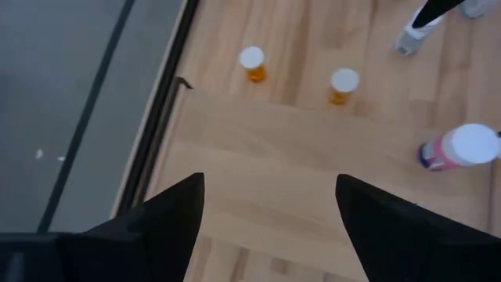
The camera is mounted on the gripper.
What's the approach-axis offset to the white-capped bottle at <466, 147> from the fingertips? Roughly is fine. Answer in a sentence. -> Counting only the direction the gripper points, the white-capped bottle at <466, 147> is ahead of the jaw tips by 12 centimetres.
Give the horizontal offset in the image from the fingertips to the white-capped bottle at <466, 147>. Roughly is fine. Answer in a sentence. -> The sideways correction needed to align the end effector with the white-capped bottle at <466, 147> is 19 centimetres to the right.
